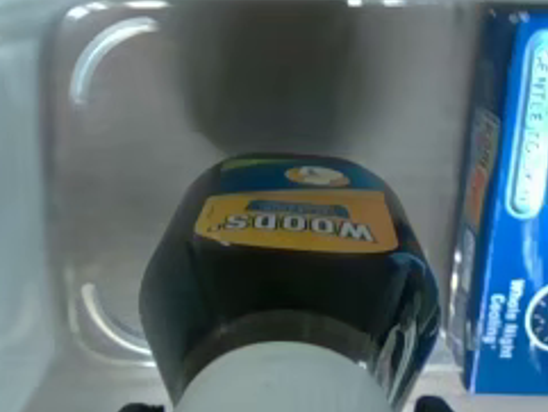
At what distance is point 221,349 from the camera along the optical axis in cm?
10.3

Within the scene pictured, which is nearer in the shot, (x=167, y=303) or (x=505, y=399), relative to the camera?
(x=167, y=303)

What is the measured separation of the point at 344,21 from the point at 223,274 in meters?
0.10

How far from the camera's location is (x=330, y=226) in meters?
0.13

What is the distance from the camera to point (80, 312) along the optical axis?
0.22m

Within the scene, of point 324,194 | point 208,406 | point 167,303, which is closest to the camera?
point 208,406

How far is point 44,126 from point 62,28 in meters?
0.03

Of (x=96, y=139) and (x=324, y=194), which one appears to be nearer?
(x=324, y=194)

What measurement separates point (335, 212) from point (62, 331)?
120 millimetres

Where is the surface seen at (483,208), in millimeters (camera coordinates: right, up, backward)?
(53, 0, -187)

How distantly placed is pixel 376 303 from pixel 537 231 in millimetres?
85

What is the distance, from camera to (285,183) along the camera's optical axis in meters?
0.15

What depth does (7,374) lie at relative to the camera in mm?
228

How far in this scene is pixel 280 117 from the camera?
0.20 meters

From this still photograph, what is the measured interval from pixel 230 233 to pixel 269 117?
0.281ft

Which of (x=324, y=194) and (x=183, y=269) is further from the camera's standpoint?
(x=324, y=194)

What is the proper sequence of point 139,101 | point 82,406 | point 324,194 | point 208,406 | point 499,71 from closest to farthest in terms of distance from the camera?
point 208,406 → point 324,194 → point 499,71 → point 139,101 → point 82,406

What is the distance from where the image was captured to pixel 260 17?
196 millimetres

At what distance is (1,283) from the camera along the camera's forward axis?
0.719ft

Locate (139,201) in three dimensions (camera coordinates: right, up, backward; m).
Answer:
(-0.039, 0.001, -0.212)

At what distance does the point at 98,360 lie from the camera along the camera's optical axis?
0.746ft

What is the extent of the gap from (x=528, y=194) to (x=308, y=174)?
0.06 metres

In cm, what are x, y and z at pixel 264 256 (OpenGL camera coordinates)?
(-0.1, -0.8, -11.7)
